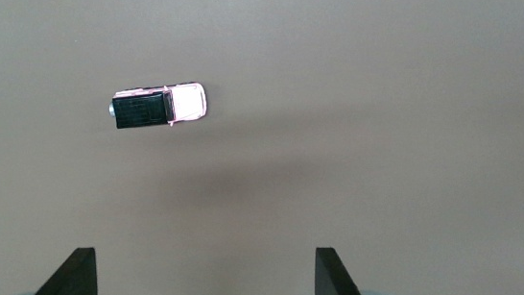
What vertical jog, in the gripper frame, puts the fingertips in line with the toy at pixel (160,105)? up: 44 millimeters
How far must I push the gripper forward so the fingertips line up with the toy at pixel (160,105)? about 335 millimeters
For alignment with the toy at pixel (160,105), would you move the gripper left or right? left
